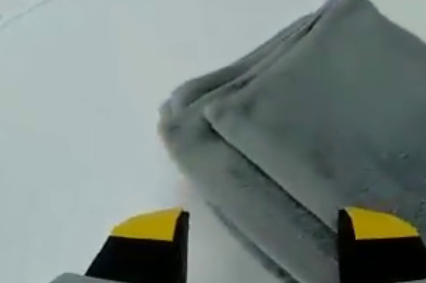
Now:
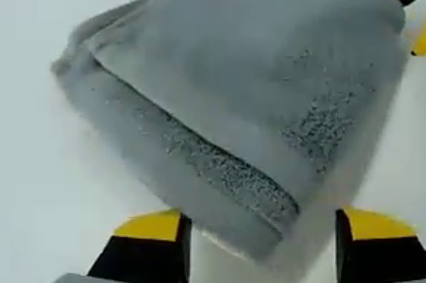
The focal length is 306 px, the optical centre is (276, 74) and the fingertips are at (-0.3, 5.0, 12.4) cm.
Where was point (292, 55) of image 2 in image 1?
[392, 143]
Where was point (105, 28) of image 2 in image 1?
[217, 92]
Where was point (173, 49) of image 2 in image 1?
[286, 125]
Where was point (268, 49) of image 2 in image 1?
[370, 134]
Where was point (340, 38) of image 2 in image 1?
out of view
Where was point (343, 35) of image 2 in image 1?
out of view
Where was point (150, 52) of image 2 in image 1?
[265, 126]
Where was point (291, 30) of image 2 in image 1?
[390, 117]
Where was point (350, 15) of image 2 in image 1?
out of view
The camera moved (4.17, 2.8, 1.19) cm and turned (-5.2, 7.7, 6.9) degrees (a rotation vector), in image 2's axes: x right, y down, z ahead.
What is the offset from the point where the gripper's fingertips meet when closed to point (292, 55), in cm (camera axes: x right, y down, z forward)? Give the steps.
Same point in image 1: (392, 143)
Lens distortion: too large to triangulate
Depth ≈ 15.4 cm
Right of the camera = (x - centre x) · depth / focal length = (292 - 276) · 15.4 / 306 = 0.8 cm
Down from the camera = (y - centre y) · depth / focal length = (55 - 74) · 15.4 / 306 = -1.0 cm
From the fingertips = (right, down, depth) - fingertips = (0.8, -1.0, 15.4) - (-0.3, 5.0, 12.4) = (1.1, -6.0, 3.0) cm
Would closing now pinch that exact spot? no
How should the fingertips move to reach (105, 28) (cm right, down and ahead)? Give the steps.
Same point in image 1: (217, 92)
Lens distortion: too large to triangulate
Depth ≈ 15.8 cm
Right of the camera ≈ -10.0 cm
Down from the camera ≈ -2.8 cm
From the fingertips = (right, down, depth) - fingertips = (-10.0, -2.8, 15.8) - (-0.3, 5.0, 12.4) = (-9.7, -7.8, 3.4) cm
Would closing now pinch that exact spot? no
